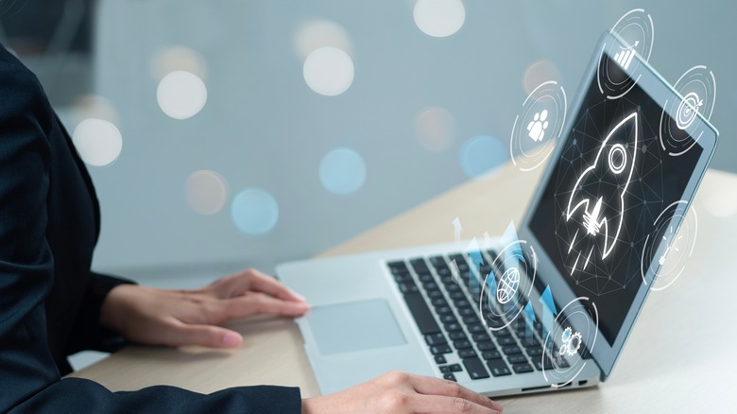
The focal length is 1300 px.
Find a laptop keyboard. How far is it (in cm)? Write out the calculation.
Position in the image: (462, 320)
Endpoints: (390, 262), (530, 371)
Apparent size = sqrt((530 - 390)**2 + (371 - 262)**2) = 177 px
True size ~ 14.8 cm
Depth = focal length * true size / apparent size = 1300 * 14.8 / 177 = 108.7 cm
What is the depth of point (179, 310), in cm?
113.1
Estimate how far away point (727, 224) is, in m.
1.217
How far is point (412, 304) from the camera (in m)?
1.135
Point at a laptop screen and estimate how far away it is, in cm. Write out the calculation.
Position in the image: (608, 196)
Endpoints: (603, 335), (628, 79)
Apparent size = sqrt((628 - 603)**2 + (335 - 79)**2) = 257 px
True size ~ 19.9 cm
Depth = focal length * true size / apparent size = 1300 * 19.9 / 257 = 100.7 cm
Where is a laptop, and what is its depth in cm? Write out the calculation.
Position in the image: (530, 267)
Endpoints: (326, 392), (715, 131)
Apparent size = sqrt((715 - 326)**2 + (392 - 131)**2) = 468 px
True size ~ 37.9 cm
Depth = focal length * true size / apparent size = 1300 * 37.9 / 468 = 105.3 cm
